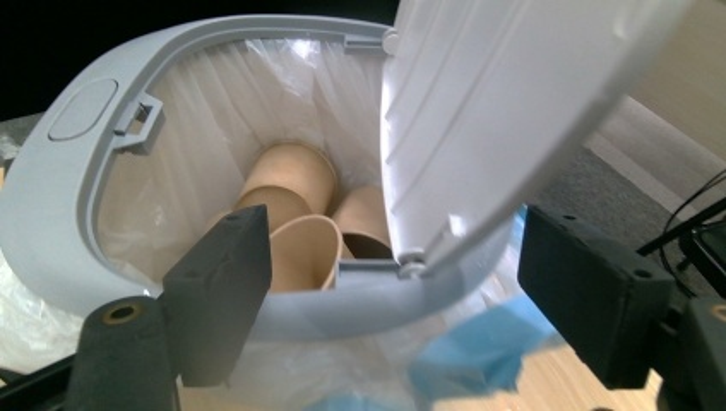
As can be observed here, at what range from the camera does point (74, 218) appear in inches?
5.11

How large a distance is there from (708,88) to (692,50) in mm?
123

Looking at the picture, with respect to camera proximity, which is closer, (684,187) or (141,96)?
(141,96)

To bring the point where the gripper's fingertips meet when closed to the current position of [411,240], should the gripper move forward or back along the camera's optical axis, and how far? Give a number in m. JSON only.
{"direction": "forward", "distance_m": 0.029}

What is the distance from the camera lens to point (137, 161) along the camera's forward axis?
18.8cm

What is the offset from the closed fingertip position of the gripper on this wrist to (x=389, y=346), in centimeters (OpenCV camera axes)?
(0.0, 3.9, 0.8)

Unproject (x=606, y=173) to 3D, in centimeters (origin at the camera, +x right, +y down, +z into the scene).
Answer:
(87.5, -11.2, 132.3)

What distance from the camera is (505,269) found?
5.23 inches

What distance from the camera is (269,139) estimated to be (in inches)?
11.30

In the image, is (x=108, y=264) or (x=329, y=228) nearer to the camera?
(x=108, y=264)

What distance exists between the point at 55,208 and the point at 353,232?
147 mm

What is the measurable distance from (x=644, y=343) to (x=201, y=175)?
258 mm

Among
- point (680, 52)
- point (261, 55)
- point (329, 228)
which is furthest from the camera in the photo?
point (680, 52)

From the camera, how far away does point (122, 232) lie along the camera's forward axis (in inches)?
7.01

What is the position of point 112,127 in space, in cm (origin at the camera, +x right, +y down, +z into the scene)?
(-10.9, -3.4, 16.1)

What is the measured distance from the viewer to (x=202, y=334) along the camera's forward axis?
0.067 m

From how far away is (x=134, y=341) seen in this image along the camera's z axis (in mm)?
57

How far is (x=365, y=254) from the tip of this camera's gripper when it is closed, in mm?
128

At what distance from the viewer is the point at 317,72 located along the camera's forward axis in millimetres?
235

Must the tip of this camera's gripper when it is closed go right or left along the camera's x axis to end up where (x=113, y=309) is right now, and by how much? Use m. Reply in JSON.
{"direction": "left", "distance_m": 0.051}

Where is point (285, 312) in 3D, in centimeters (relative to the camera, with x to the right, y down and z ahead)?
(-2.4, 3.4, 11.7)

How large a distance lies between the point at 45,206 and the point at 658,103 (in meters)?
1.620

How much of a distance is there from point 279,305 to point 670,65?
1.540 metres

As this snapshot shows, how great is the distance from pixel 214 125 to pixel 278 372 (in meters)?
0.182

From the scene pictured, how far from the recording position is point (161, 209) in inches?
8.98

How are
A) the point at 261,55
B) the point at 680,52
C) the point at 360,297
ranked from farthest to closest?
1. the point at 680,52
2. the point at 261,55
3. the point at 360,297
